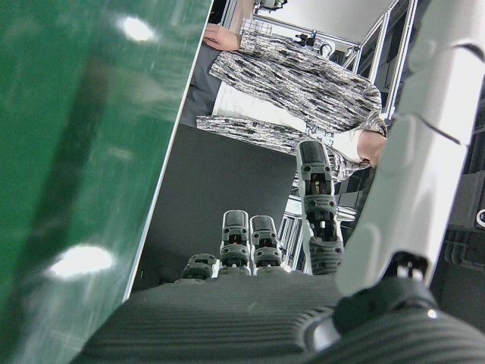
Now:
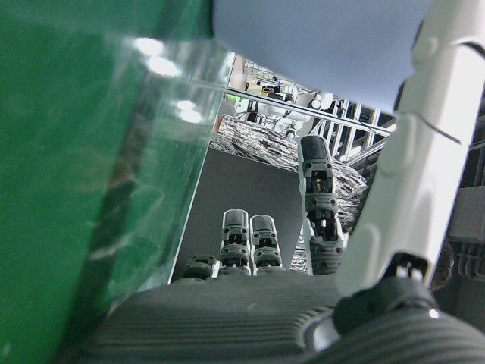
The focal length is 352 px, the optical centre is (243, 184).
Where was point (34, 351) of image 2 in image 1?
out of view
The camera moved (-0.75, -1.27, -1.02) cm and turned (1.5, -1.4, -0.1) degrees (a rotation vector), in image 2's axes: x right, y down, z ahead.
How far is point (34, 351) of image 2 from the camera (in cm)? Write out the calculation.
Match in image 1: out of view, so can't triangulate
Depth by eye ~ 7.0 cm
